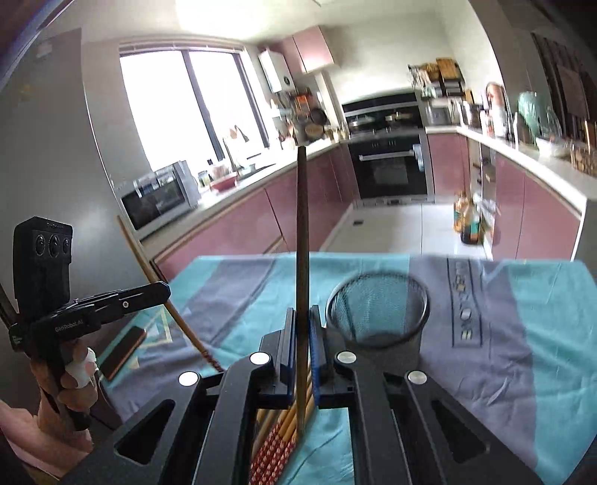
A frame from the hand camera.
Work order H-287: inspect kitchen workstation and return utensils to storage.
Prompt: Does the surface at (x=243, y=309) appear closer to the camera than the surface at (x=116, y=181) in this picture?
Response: Yes

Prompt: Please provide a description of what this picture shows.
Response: The picture shows a gripper holding an upright wooden stick above a table covered with a blue and grey cloth, with a dark mesh container, more sticks and a second hand-held gripper nearby, in a kitchen with pink cabinets.

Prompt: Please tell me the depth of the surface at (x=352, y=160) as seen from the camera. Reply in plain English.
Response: From the lens, the surface at (x=352, y=160) is about 2.20 metres away.

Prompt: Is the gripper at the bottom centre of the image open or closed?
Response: Closed around a stick

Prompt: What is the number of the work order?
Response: The work order number is H-287.

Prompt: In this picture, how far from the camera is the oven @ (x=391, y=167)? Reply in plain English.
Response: The distance between the lens and the oven @ (x=391, y=167) is 2.06 metres.

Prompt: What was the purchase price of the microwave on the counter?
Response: The photo does not indicate what the microwave cost.

